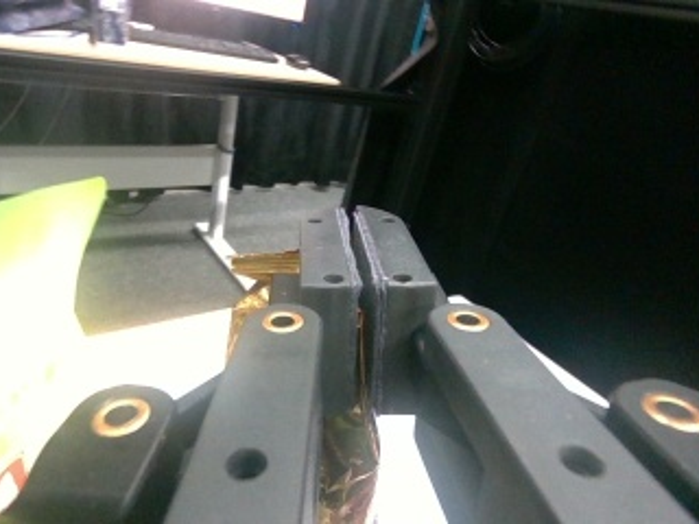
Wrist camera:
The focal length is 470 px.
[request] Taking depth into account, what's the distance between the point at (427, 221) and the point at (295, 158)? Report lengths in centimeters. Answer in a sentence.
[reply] Taking depth into account, the point at (427, 221) and the point at (295, 158) are 114.3 centimeters apart.
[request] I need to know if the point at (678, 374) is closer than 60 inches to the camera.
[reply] yep
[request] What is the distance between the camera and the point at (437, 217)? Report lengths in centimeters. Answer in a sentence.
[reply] The point at (437, 217) appears at a camera distance of 142.6 centimeters.
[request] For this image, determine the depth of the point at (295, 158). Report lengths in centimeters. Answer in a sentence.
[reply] From where the picture was taken, the point at (295, 158) is about 239.5 centimeters away.
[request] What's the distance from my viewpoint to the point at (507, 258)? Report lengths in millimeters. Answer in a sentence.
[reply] From the lens, the point at (507, 258) is about 1277 millimeters away.
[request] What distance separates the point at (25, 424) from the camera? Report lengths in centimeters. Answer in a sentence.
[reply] In camera coordinates, the point at (25, 424) has a depth of 9.4 centimeters.
